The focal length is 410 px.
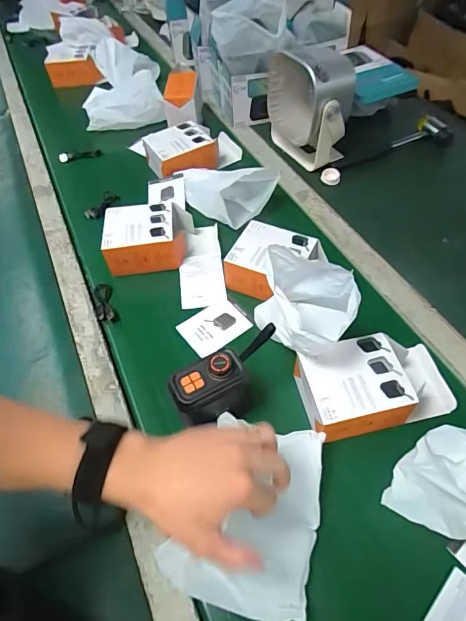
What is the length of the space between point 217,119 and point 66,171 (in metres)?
0.382

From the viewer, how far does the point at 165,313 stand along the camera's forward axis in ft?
2.050

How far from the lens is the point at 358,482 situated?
46.5cm

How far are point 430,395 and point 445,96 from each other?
63.14 inches

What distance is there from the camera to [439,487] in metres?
0.391

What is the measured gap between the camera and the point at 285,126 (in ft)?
2.901

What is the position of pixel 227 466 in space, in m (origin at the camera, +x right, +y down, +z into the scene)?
(-0.005, 0.120, 0.311)

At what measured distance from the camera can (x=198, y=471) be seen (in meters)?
0.305

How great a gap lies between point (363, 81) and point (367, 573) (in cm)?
86.6

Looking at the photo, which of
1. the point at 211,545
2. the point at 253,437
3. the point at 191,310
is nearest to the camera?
the point at 211,545

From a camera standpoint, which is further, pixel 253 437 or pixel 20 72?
pixel 20 72

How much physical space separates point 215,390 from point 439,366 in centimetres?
30.5

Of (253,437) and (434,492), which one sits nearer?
(253,437)

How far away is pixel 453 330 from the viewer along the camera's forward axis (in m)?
0.574

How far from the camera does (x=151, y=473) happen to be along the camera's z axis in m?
0.302

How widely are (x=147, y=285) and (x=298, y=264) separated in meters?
0.291

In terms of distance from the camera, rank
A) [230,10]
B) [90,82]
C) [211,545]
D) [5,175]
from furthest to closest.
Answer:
[90,82]
[5,175]
[230,10]
[211,545]

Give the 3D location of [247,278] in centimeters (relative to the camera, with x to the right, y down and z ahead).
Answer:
(2.1, -4.7, 59.8)

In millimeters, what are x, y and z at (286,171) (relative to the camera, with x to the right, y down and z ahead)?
(110, -284, 831)

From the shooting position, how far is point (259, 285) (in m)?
0.596

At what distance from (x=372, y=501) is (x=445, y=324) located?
0.275 m

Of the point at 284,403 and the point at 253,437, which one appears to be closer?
the point at 253,437

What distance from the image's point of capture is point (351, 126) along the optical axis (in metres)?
0.899
